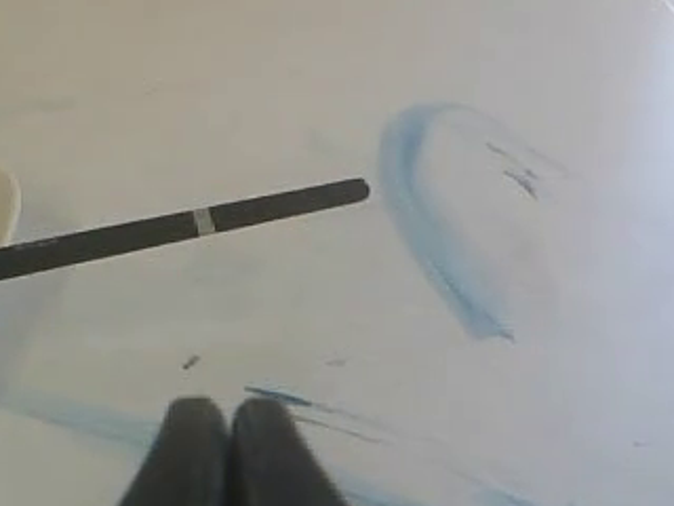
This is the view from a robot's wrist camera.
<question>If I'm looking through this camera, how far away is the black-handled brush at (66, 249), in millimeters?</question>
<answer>390</answer>
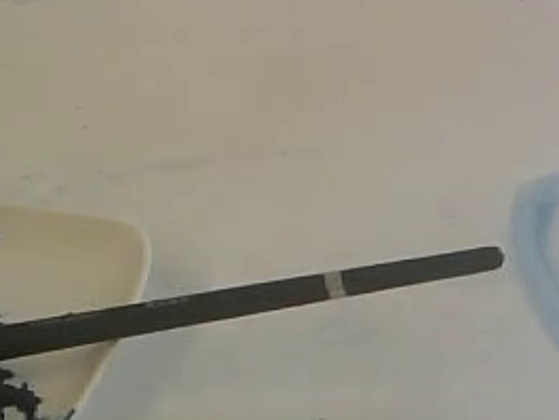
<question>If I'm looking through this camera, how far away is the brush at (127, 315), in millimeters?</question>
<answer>389</answer>
